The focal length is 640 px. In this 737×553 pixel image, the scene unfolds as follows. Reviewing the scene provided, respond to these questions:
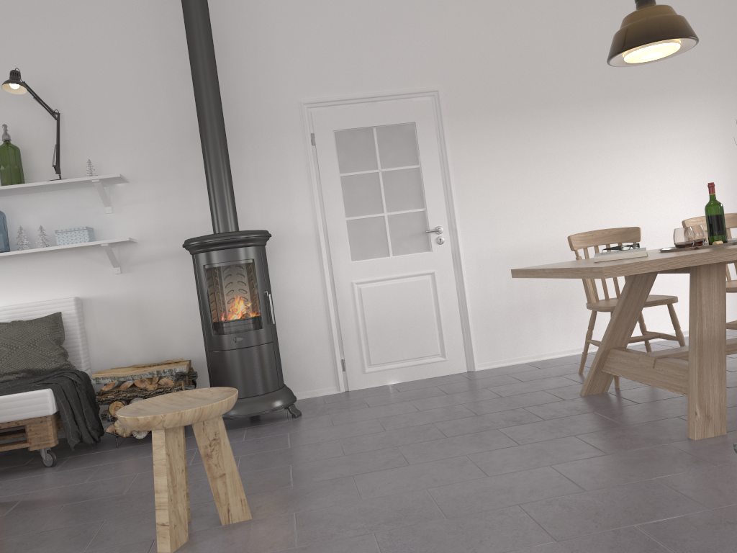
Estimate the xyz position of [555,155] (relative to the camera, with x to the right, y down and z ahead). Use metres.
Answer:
(1.40, -0.91, 4.76)

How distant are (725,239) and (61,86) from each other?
4.10 m

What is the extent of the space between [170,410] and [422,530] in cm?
96

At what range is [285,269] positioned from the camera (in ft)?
14.7

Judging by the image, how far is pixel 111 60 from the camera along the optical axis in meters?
4.32

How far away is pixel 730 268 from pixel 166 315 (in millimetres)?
4259

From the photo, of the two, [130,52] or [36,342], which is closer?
[36,342]

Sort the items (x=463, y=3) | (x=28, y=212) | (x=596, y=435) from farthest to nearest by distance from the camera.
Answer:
1. (x=463, y=3)
2. (x=28, y=212)
3. (x=596, y=435)

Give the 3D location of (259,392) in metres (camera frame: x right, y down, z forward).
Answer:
(-0.66, 0.70, 3.88)

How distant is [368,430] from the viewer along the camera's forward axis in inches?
135

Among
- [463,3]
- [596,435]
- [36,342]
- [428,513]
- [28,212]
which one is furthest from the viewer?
[463,3]

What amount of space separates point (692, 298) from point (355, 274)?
7.59ft

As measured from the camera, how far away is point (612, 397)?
343 cm

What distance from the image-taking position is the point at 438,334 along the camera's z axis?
4.65 metres

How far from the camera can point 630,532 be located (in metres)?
1.87

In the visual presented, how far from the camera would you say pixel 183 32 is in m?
4.38

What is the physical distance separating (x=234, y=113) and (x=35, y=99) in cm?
124

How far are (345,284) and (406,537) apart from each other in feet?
8.66

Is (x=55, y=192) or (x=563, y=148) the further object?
(x=563, y=148)

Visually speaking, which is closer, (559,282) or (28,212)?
(28,212)

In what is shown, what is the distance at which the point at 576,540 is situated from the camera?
1.87 metres

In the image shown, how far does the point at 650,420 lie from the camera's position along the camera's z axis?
2918mm

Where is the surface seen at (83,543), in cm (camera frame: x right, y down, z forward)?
(-105, 98, 235)
